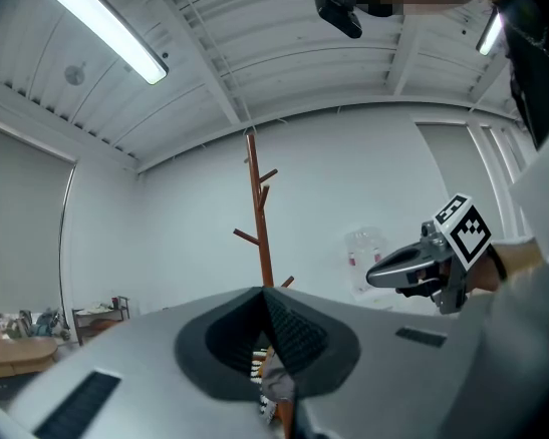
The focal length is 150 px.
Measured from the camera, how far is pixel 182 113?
1372 mm

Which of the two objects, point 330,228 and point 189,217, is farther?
point 189,217

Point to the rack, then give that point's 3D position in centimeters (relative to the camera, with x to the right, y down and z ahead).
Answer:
(259, 223), at (-4.8, 1.1, 48.3)

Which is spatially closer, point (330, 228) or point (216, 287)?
point (330, 228)

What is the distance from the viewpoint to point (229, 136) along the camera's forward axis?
1.782 meters

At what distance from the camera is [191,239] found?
1.616 metres

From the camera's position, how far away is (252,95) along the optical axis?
1373 millimetres

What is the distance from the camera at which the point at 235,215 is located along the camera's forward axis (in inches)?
61.34

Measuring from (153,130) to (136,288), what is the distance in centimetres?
228.0

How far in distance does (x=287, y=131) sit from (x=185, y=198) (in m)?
1.520

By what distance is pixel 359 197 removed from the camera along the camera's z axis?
1337 millimetres

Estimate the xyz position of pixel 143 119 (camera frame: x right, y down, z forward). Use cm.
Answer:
(-157.6, -122.3, 123.7)

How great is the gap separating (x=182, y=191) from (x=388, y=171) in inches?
95.67

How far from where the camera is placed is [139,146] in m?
1.620

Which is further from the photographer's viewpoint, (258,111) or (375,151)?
(258,111)

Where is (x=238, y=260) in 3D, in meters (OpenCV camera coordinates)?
(-0.358, 0.411, 1.464)

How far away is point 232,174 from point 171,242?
45.69 inches

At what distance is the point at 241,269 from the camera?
1.439 meters
